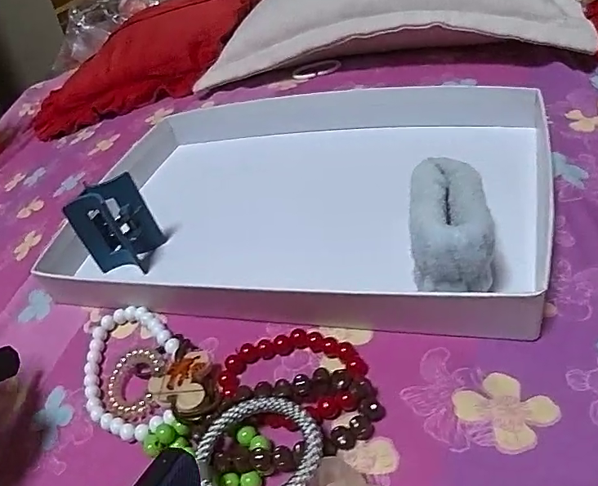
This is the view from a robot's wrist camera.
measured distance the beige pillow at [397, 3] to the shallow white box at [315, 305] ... 14.1 inches
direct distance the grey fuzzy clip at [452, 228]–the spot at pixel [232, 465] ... 5.6 inches
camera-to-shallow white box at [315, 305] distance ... 9.7 inches
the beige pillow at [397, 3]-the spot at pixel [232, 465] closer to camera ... The spot at pixel [232, 465]
